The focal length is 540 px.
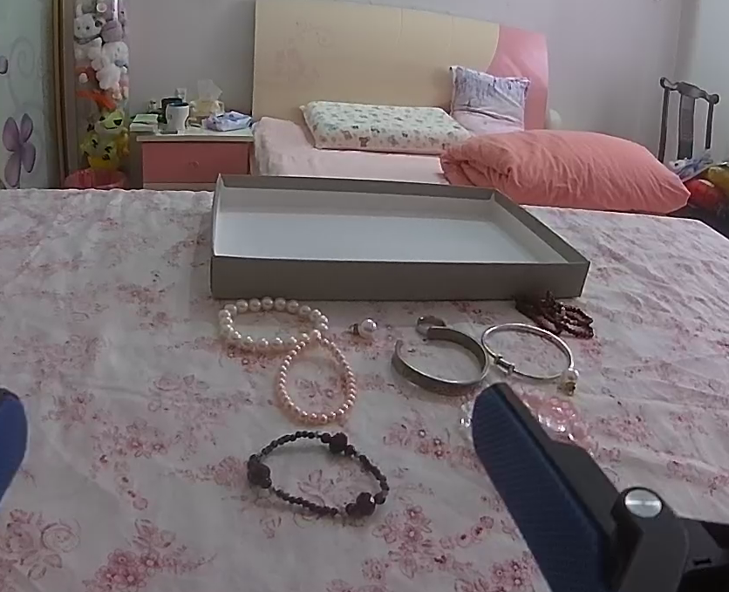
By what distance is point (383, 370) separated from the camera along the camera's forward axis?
34.2 cm

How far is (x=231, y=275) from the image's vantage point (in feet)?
1.240

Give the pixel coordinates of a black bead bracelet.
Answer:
(316, 474)

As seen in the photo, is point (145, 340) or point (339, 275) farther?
point (339, 275)

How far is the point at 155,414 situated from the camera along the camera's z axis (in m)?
0.270

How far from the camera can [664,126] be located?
7.900ft

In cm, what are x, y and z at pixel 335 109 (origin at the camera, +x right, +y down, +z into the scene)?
(-10.6, -77.4, 214.2)

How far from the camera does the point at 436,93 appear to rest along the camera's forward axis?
241.4 cm

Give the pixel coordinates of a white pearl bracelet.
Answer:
[269, 326]

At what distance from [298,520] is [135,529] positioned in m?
0.073

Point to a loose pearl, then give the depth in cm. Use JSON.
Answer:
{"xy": [366, 328], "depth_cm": 36.9}

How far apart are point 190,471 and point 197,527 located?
3.5 centimetres

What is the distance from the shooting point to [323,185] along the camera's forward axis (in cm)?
57.4

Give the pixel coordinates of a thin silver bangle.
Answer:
(526, 352)

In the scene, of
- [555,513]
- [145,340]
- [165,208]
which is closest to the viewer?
[555,513]

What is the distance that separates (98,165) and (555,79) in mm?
2363

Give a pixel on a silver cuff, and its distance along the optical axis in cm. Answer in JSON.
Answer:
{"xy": [439, 367], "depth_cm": 35.3}

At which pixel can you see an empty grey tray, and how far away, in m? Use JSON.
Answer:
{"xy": [395, 280], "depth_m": 0.409}

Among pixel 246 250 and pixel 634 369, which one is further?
pixel 246 250

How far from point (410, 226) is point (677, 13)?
3.310 metres

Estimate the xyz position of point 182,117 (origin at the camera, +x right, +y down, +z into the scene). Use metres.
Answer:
(-0.730, -0.732, 2.013)

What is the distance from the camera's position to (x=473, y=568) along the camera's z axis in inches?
8.52

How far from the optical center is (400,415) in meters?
0.307
